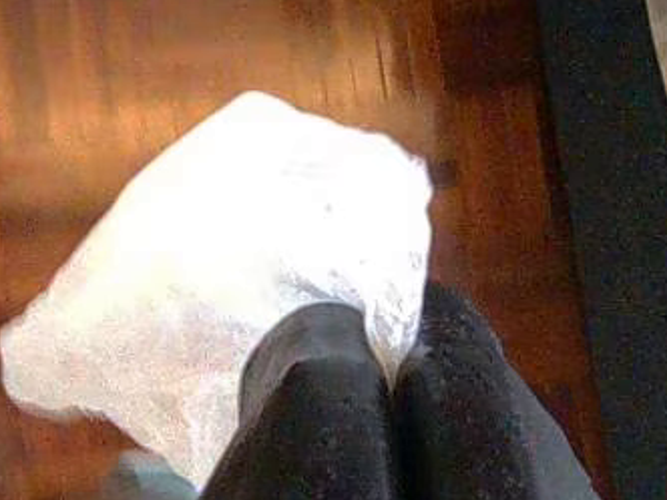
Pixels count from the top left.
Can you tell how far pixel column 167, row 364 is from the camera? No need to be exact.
Estimated at 0.12 m.
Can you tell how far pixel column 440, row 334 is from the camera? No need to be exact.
Estimated at 0.08 m.
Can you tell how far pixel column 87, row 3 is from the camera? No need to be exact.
Estimated at 0.67 m.
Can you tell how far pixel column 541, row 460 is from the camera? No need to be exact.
Estimated at 0.06 m.
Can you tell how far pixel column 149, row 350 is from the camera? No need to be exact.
Estimated at 0.12 m.
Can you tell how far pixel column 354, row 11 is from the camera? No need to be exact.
Estimated at 0.68 m.
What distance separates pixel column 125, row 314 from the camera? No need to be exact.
Estimated at 0.12 m.
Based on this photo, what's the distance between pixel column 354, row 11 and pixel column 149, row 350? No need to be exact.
Roughly 0.60 m.
